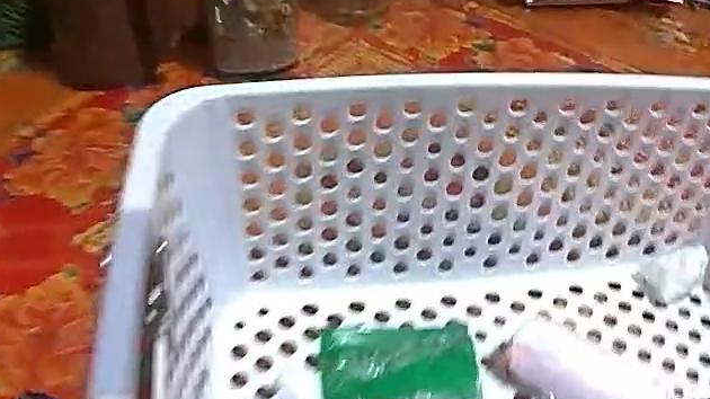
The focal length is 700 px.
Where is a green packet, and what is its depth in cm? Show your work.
Position in the image: (401, 373)
Endpoints: (318, 378), (476, 354)
Apparent size = √((476 - 318)² + (378 - 354)²) = 160 px
Physical size ≈ 6.8 cm
Depth = focal length × physical size / apparent size = 700 × 6.8 / 160 = 29.8 cm
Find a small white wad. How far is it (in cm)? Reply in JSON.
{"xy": [672, 274], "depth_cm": 35.5}
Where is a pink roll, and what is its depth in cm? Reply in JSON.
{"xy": [579, 381], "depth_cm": 28.7}
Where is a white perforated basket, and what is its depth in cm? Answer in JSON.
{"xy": [455, 105], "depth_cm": 28.9}
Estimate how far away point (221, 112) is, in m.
0.273
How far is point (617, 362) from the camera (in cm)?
29.1
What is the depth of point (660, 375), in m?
0.313
